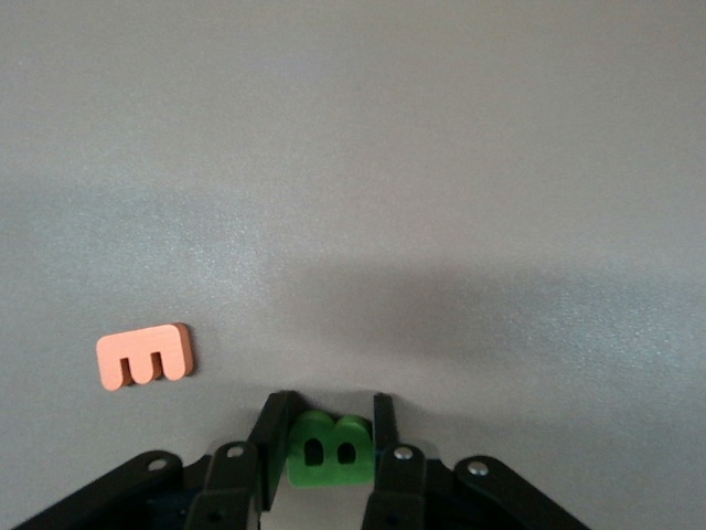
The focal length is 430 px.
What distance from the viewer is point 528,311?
6.23 inches

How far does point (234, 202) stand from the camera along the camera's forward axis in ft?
0.529

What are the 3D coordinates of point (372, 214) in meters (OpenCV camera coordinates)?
(0.006, -0.021, 0.160)

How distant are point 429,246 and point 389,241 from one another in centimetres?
1.5

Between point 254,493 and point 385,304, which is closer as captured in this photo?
point 254,493

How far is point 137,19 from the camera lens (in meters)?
0.163

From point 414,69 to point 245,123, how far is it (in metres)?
0.067

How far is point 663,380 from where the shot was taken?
0.515ft

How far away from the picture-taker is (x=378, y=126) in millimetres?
160

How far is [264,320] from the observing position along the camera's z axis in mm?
160

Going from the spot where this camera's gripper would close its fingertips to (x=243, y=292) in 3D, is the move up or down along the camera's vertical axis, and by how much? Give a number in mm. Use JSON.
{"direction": "up", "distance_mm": 54}

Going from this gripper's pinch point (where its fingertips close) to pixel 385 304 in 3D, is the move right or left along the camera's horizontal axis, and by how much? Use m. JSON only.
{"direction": "right", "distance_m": 0.021}

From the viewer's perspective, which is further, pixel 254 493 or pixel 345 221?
pixel 345 221

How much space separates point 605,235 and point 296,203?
11.6cm

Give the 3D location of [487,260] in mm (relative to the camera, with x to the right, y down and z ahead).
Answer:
(48, -4, 159)

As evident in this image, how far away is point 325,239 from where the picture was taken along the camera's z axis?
0.160 metres

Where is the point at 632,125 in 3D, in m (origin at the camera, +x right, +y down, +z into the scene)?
(0.103, -0.054, 0.159)

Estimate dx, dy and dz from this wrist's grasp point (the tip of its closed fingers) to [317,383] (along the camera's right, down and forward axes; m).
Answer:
(-0.004, -0.020, -0.005)

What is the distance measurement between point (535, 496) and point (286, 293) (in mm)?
102

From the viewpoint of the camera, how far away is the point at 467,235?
0.159m

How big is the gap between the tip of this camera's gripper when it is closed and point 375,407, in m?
0.027

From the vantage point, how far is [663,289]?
0.517 ft

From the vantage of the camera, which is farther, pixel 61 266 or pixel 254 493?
pixel 61 266

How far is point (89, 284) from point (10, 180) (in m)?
0.051

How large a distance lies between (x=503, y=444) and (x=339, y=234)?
0.325 ft
